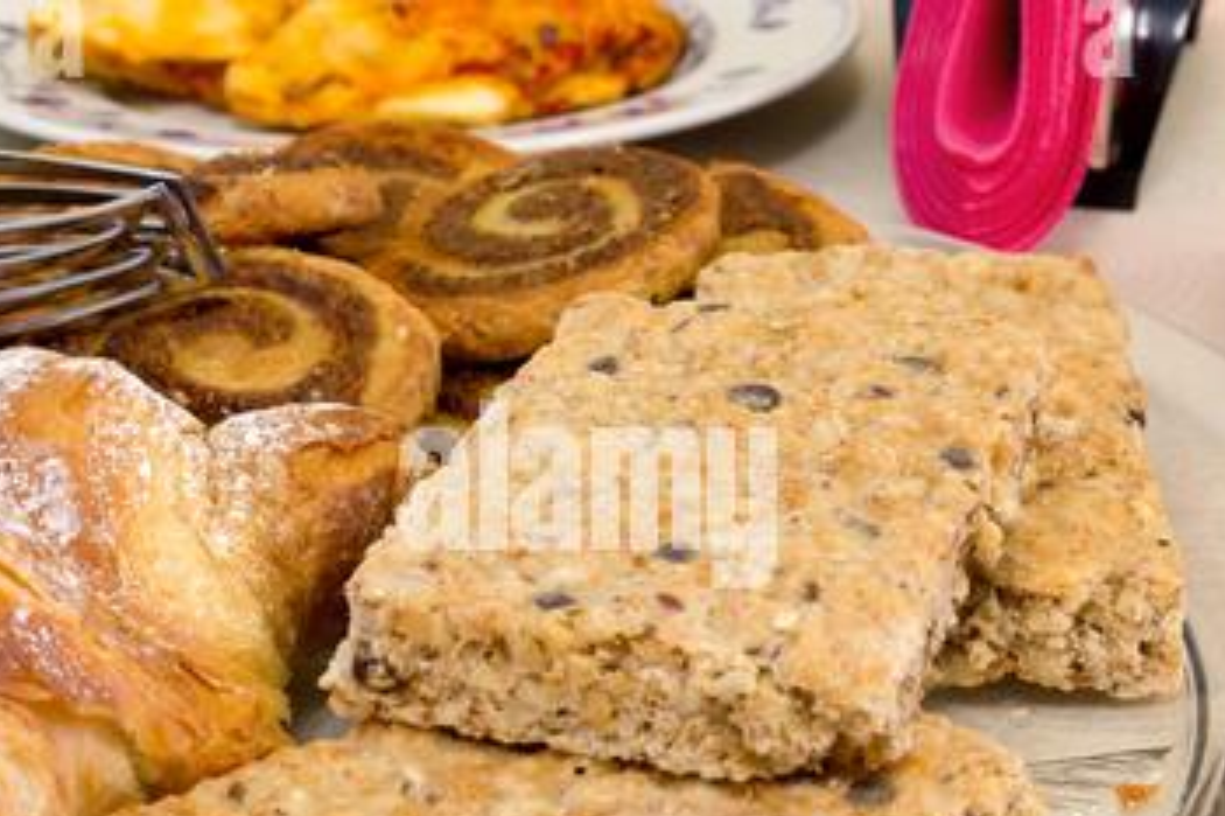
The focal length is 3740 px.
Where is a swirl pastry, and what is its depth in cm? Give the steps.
Position in the image: (281, 341)
Endpoints: (75, 337), (435, 344)
Apparent span = √((435 − 75)² + (344 − 337)²) = 360 px
Actual span ≈ 5.8 cm
Distance from the camera = focal length × actual span ÷ apparent span = 3740 × 5.8 ÷ 360 = 60.3 cm
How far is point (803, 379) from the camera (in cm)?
55.5
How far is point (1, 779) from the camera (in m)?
0.490
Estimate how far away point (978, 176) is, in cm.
70.2
